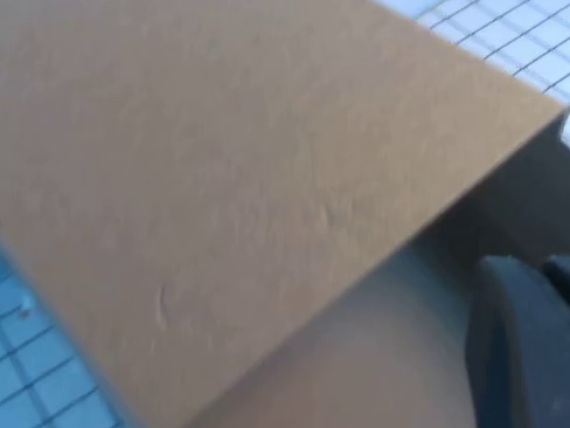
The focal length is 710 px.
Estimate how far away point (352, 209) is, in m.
0.362
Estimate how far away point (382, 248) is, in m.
0.345
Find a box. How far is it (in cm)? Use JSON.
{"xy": [247, 177], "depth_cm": 38.3}
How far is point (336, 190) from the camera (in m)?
0.371
